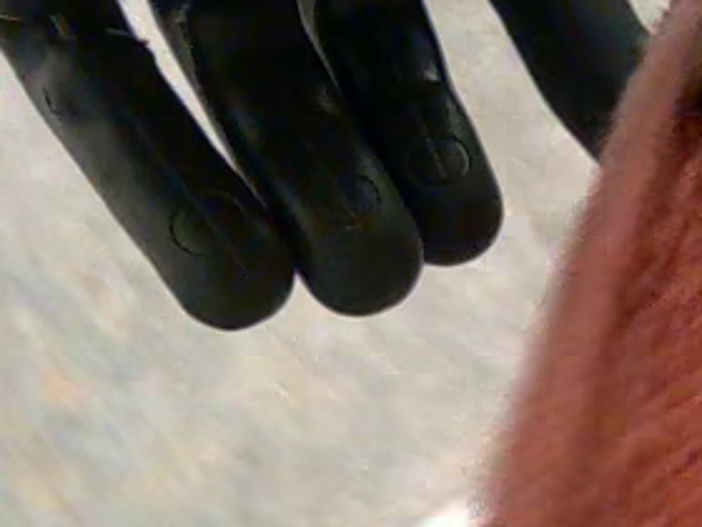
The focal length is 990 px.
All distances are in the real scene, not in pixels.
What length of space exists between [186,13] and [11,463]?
47.9cm

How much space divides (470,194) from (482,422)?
48.5 centimetres

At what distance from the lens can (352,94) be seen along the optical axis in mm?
136

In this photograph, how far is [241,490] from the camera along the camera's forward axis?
1.910 ft

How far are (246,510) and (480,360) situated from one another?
0.543 feet

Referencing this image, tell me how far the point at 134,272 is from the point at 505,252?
216 millimetres

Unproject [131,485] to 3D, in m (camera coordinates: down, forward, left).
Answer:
(0.127, 0.571, 0.124)

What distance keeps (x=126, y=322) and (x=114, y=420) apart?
56 millimetres

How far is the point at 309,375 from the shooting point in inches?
22.90

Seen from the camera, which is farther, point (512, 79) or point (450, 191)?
point (512, 79)

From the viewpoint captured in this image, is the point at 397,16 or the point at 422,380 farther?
the point at 422,380

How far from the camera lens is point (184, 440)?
574mm

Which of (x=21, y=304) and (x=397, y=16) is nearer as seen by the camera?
(x=397, y=16)

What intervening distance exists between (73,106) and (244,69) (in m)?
0.021

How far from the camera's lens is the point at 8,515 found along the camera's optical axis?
0.562 m

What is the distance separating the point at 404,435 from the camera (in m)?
0.595

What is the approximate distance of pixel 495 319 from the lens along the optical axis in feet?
1.968

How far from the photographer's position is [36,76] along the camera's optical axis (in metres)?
0.129

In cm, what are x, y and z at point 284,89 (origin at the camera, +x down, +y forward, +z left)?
(-2.2, 12.9, 0.8)

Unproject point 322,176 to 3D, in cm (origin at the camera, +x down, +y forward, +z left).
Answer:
(-1.1, 12.7, 0.3)

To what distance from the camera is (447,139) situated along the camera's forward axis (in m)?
0.134
